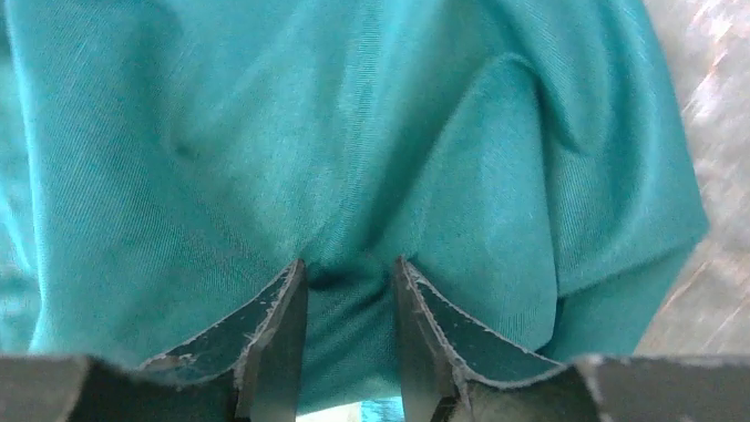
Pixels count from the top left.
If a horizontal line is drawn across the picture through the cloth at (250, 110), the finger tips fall below it.
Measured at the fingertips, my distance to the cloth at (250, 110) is 0.067 metres.
